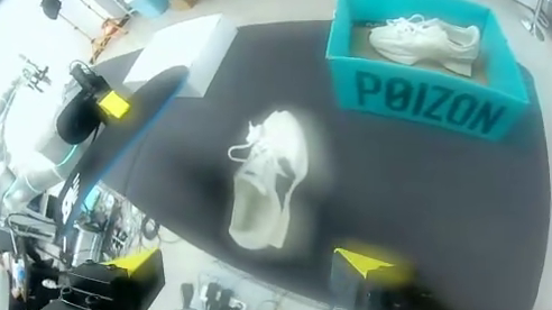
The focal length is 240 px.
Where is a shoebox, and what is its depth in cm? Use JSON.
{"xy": [443, 102], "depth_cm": 30.8}
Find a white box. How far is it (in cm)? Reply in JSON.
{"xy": [196, 45], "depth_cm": 64.3}
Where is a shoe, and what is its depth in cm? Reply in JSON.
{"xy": [274, 166], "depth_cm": 42.3}
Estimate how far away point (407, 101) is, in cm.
36.2
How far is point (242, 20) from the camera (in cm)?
200.8
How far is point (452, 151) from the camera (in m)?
0.35
